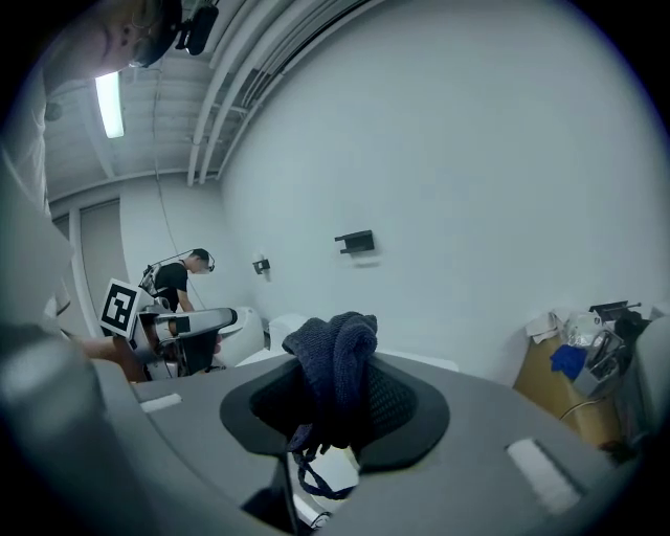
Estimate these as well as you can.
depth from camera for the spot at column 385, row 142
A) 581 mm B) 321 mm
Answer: A)
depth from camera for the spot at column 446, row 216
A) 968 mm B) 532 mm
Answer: B)
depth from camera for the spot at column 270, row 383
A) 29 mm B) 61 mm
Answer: B)
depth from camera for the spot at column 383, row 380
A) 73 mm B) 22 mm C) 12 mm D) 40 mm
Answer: A)
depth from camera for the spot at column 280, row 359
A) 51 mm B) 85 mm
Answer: B)
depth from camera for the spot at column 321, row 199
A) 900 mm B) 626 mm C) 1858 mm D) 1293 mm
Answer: A)
